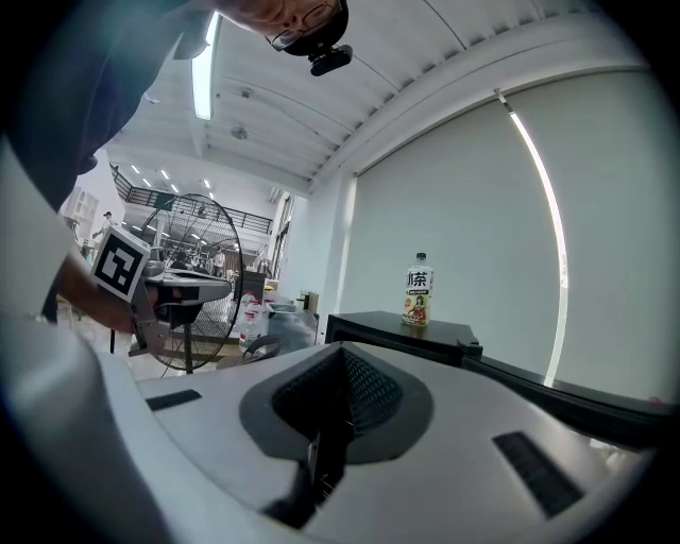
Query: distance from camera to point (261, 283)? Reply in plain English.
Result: Somewhere near 298 centimeters.
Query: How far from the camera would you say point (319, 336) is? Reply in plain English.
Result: I'd estimate 172 centimeters.
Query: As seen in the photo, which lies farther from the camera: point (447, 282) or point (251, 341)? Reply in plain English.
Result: Point (251, 341) is deeper.
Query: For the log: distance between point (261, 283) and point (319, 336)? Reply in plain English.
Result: Estimated: 191 centimeters.
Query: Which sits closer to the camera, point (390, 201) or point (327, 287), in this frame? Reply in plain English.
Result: Point (390, 201) is the nearer one.
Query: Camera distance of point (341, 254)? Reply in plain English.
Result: The camera is 193 centimeters from point (341, 254).
